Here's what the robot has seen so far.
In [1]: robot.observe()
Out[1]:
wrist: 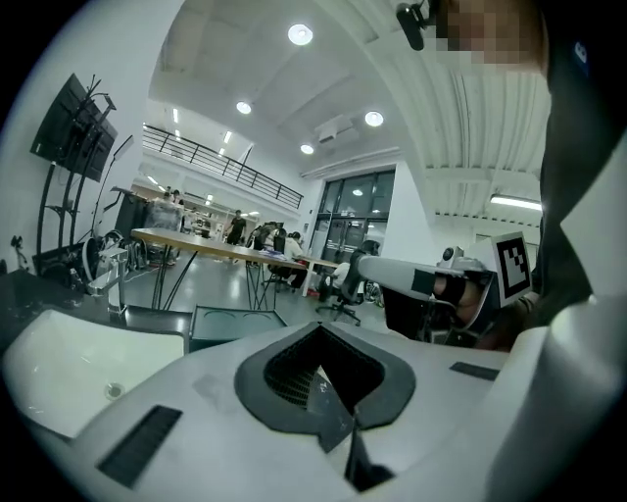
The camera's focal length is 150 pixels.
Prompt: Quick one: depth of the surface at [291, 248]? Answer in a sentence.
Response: I'd say 2.64m.

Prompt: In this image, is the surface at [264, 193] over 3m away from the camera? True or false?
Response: true

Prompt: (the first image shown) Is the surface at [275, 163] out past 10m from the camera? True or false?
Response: false

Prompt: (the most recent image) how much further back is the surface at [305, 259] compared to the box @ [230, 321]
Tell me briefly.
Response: Approximately 2.32m.

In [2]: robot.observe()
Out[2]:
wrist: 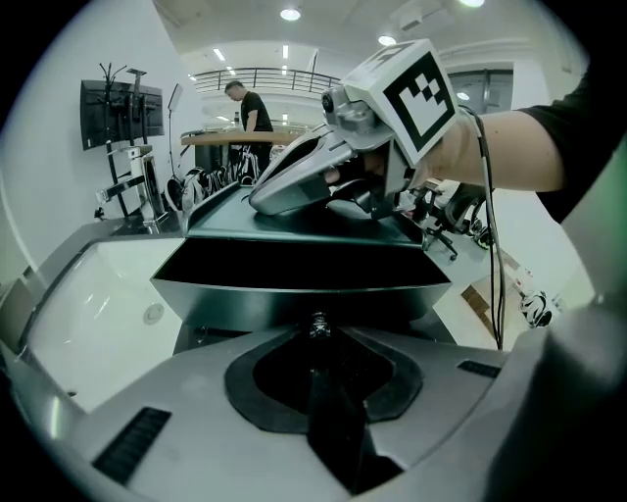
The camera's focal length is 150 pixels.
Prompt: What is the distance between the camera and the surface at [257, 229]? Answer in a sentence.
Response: The surface at [257, 229] sits about 0.12m away.

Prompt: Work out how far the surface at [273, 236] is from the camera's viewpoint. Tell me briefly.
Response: About 0.12m from the camera.

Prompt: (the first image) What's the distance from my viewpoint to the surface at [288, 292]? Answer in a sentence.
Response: It's roughly 2.72m from the lens.

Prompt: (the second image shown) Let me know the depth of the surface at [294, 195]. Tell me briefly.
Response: Around 0.12m.

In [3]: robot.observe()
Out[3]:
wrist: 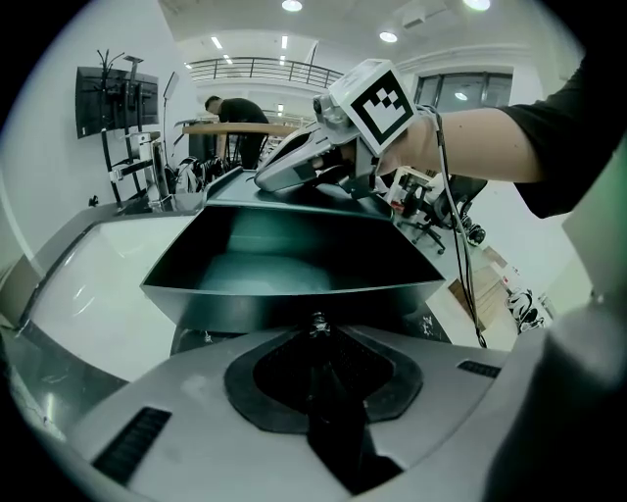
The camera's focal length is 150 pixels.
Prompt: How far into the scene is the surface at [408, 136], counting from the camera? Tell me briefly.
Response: 0.13m, roughly.

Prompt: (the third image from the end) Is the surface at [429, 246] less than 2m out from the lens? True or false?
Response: false

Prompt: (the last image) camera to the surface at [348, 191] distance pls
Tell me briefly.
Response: 0.20m.

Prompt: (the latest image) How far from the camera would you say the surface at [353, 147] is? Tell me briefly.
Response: Depth: 0.13m.

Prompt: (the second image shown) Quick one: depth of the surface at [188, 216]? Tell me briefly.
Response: 0.11m.

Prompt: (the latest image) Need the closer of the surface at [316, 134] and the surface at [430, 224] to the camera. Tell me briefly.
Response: Closer: the surface at [316, 134]

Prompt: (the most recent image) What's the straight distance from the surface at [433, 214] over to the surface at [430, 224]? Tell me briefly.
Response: Close to 0.28m.

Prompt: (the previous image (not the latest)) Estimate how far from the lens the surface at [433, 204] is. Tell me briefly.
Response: About 1.34m from the camera.

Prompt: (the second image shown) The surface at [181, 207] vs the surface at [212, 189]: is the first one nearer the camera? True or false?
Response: true

